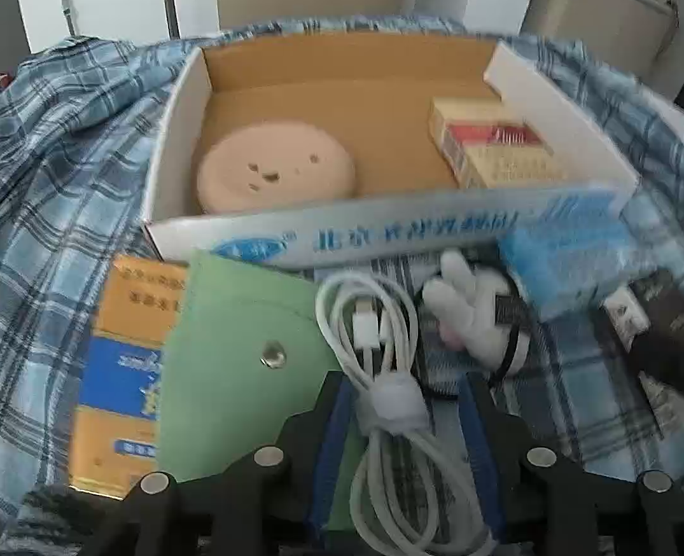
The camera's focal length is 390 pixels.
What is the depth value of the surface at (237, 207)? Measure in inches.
6.6 inches
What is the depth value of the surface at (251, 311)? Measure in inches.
5.4 inches
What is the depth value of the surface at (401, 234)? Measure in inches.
6.4 inches
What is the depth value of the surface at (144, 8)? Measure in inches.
44.1 inches
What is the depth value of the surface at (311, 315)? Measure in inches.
5.8 inches
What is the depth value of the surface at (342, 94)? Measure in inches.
10.2 inches
